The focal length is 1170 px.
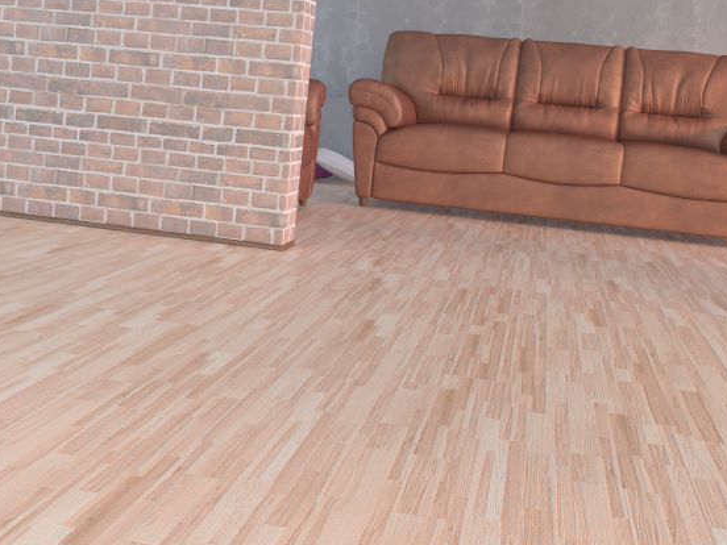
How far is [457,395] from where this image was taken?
7.79ft

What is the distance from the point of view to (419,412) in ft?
7.27

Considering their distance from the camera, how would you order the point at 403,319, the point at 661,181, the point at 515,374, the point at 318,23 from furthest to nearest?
the point at 318,23 > the point at 661,181 > the point at 403,319 > the point at 515,374

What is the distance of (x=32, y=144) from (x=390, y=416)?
252 cm

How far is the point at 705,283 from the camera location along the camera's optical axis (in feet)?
14.5

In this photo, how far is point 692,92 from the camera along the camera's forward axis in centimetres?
636

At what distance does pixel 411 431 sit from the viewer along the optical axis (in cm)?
209

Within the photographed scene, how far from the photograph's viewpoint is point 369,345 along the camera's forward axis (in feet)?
9.00

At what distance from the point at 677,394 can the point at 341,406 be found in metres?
0.82

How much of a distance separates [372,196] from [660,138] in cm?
157

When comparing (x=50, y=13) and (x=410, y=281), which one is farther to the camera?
(x=50, y=13)

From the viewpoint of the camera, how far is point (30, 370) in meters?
2.19

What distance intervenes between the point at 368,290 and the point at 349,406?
1.31 m

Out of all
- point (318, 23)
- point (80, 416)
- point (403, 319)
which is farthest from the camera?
point (318, 23)

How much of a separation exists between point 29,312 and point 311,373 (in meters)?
0.73

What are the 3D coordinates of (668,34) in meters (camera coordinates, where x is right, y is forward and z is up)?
(1.87, 7.33, 1.47)

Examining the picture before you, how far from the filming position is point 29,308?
273cm

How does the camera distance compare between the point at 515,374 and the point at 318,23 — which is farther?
the point at 318,23

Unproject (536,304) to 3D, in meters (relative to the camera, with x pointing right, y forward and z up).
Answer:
(0.51, 3.57, -0.09)

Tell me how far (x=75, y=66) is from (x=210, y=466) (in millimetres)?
2716

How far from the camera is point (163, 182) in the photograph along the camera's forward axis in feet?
13.6

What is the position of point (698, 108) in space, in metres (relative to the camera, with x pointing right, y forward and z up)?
(1.77, 6.37, 0.88)
